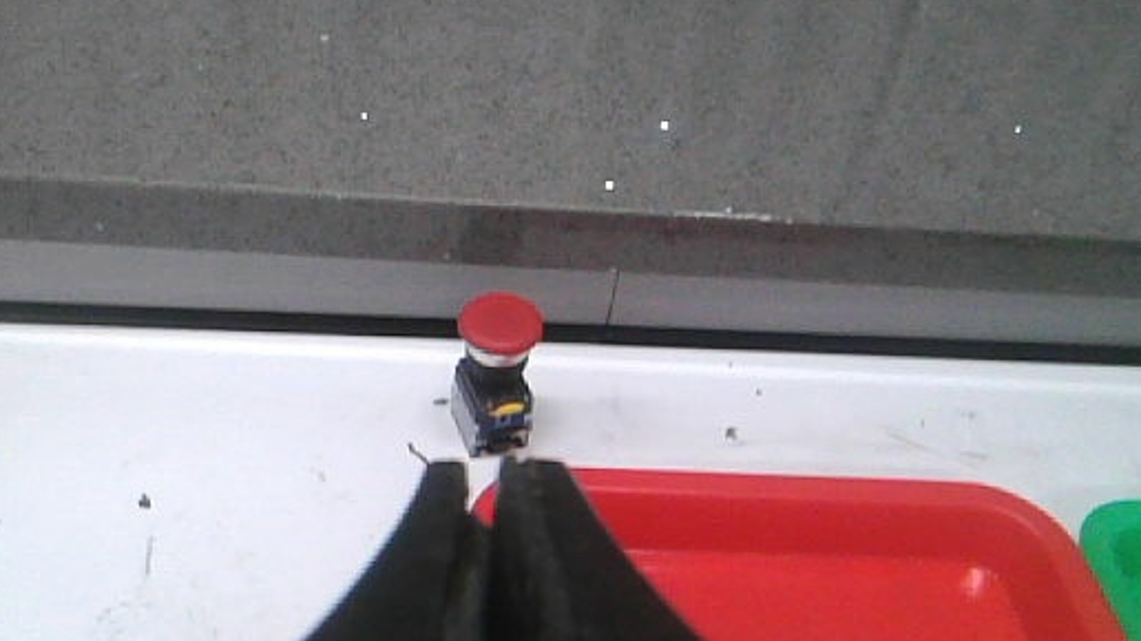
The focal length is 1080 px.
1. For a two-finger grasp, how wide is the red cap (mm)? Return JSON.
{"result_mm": 37}
